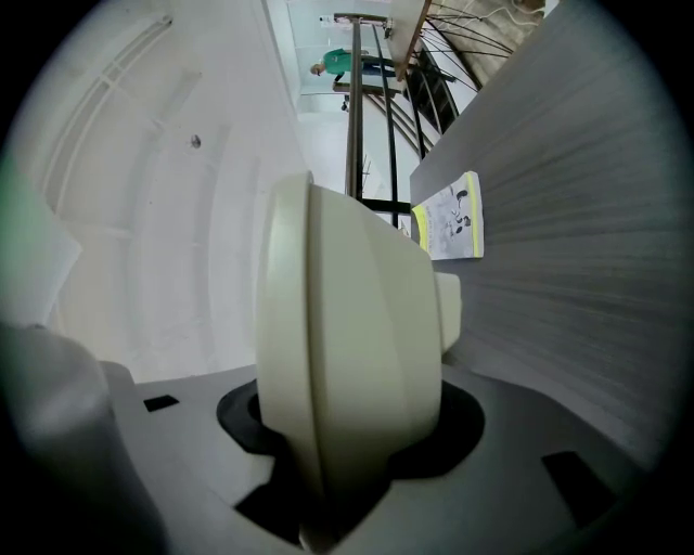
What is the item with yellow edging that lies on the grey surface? A booklet
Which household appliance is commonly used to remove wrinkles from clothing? An iron
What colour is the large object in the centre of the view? The large object in the centre is cream-coloured.
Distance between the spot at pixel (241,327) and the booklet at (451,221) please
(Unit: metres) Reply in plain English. Around 4.45 m, point to point.
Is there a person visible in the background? Yes, a person is visible in the background.
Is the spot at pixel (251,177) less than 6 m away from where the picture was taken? Yes
